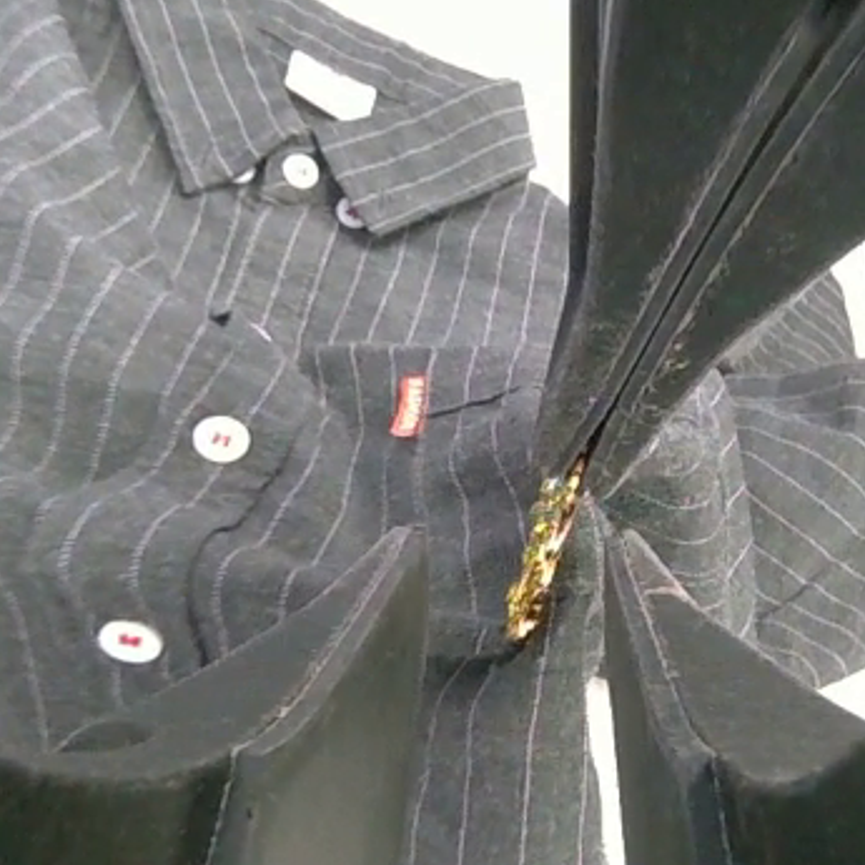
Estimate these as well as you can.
If this photo were mirrored left to right, would the white button at (224, 440) end up on the left half?
Answer: no
Rotating the image by a full turn, which half holds the white button at (224, 440), left or right?
Answer: left
